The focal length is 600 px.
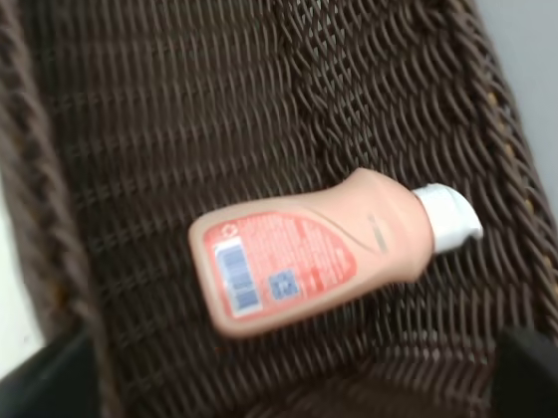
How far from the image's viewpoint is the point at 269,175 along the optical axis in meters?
0.326

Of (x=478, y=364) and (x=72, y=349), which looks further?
(x=478, y=364)

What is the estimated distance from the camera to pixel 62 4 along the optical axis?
292 mm

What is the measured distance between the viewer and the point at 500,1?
41.0cm

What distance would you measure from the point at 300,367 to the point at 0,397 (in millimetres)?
230

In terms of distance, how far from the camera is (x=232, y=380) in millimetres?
290

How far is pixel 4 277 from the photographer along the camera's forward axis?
0.246 m

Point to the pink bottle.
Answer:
[309, 254]

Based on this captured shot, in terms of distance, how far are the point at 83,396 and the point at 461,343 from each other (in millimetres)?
229

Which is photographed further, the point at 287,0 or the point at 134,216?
the point at 287,0

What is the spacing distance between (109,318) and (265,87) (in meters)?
0.153

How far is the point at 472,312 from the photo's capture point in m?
0.295

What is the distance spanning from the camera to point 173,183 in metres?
0.298

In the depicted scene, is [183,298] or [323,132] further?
[323,132]

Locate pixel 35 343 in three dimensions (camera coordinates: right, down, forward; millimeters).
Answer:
(-99, 55, 247)

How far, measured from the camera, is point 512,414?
0.359ft

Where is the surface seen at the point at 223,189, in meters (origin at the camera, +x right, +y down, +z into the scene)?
(-0.029, -0.010, 0.311)

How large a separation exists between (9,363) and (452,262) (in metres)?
0.206
